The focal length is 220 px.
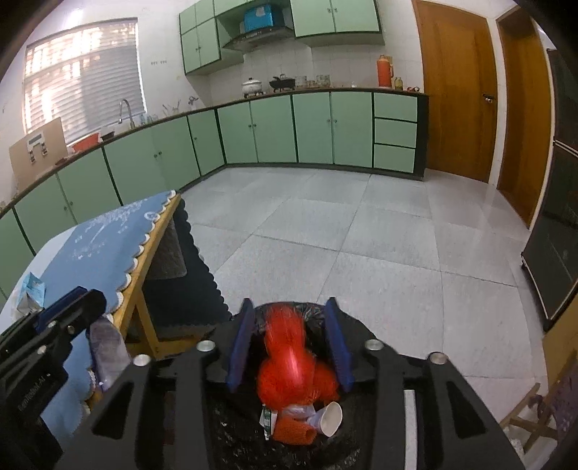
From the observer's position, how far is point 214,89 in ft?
7.98

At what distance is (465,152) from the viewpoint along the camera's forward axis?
1.66 metres

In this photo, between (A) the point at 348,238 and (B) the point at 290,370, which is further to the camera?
(A) the point at 348,238

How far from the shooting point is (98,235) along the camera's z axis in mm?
332

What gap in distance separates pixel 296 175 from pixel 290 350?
6.527ft

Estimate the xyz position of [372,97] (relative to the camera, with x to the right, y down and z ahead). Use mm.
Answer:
(681, -1218, 1433)

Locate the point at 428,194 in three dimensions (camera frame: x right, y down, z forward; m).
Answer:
(1.072, -0.397, 1.440)

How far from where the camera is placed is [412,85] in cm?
155.1

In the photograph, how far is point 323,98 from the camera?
5.281ft

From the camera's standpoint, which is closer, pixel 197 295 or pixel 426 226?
pixel 197 295

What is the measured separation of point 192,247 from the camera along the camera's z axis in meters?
0.57

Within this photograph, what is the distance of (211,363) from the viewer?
0.215 ft

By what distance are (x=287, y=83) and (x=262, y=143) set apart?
0.71m

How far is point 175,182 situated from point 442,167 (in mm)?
2798

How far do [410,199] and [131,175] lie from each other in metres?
2.18

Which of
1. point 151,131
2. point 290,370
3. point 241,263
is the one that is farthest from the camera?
point 151,131

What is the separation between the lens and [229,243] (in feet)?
3.88

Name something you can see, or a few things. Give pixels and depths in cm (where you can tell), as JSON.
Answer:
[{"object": "paper cup", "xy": [331, 417]}, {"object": "red plastic bag", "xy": [289, 357], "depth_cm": 8.0}, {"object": "orange wrapper", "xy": [292, 430]}]
